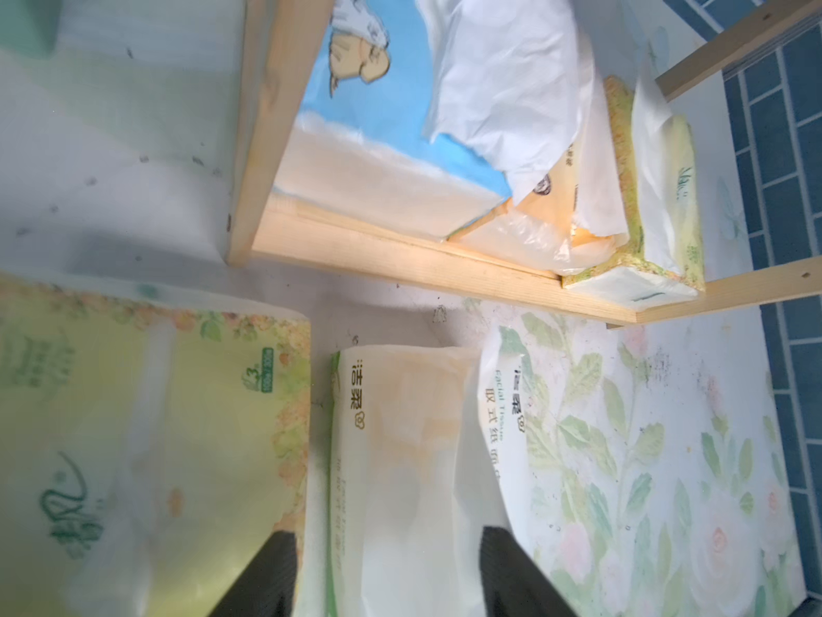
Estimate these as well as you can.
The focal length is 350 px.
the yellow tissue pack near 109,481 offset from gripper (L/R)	left by 0.081 metres
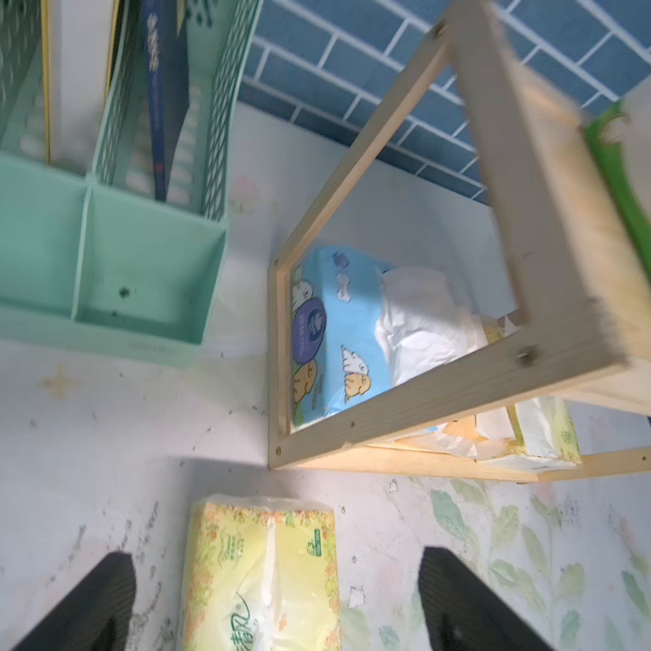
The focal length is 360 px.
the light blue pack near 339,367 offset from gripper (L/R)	right by 0.045 metres
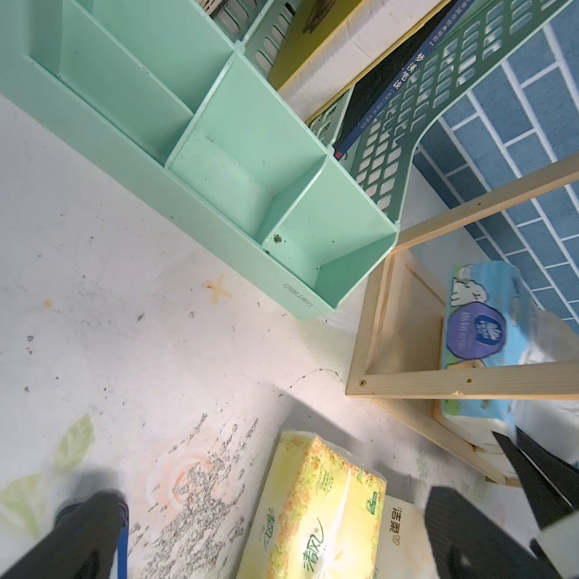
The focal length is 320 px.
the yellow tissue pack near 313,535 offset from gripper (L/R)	right by 0.028 metres
